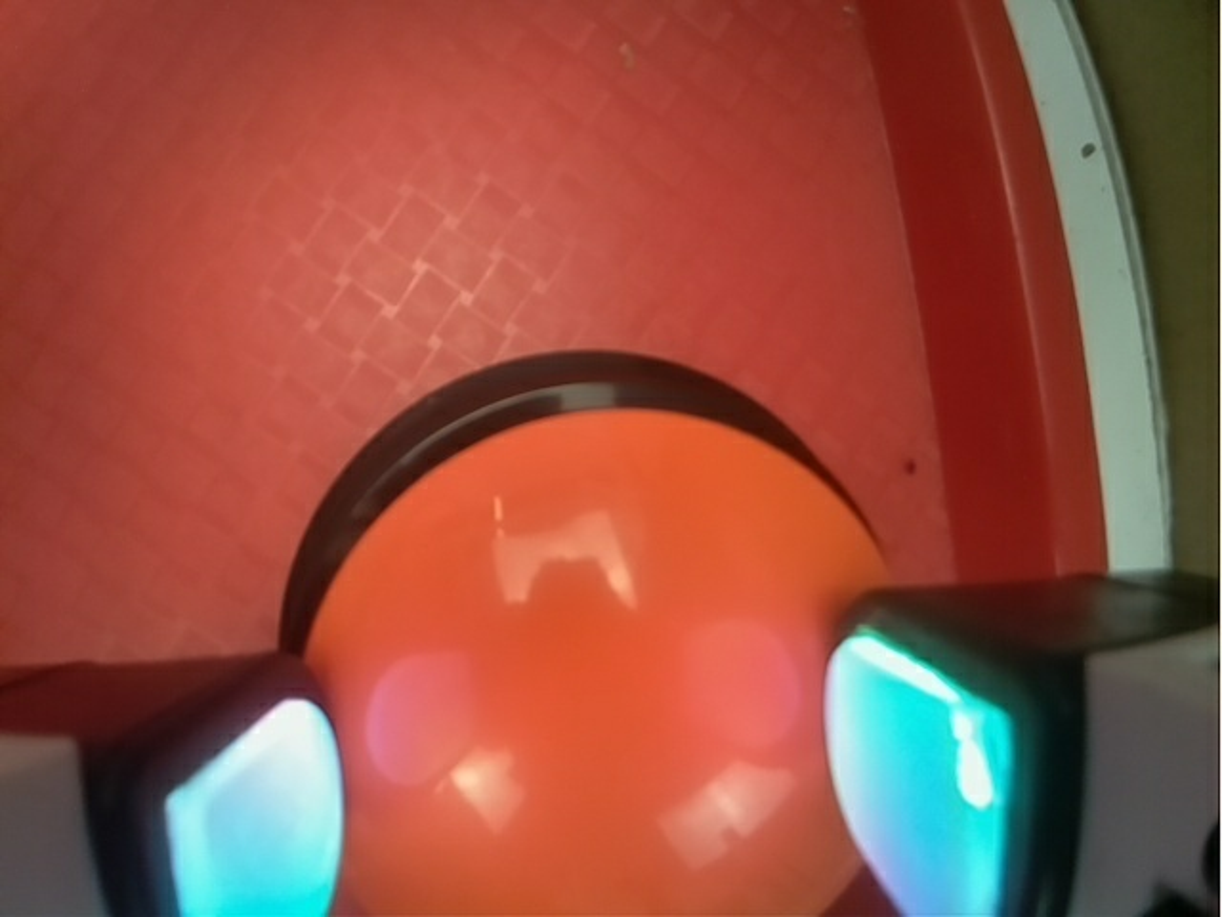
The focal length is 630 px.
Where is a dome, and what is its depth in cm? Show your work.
Location: (573, 595)
Edge pixels: (308, 662), (821, 662)
Apparent size = 821 - 308 = 513 px
Real size ~ 5.5 cm
Distance from the camera = focal length * real size / apparent size = 630 * 5.5 / 513 = 6.8 cm
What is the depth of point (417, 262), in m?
0.091
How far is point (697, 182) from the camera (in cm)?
9.7
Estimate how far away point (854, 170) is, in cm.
10.0
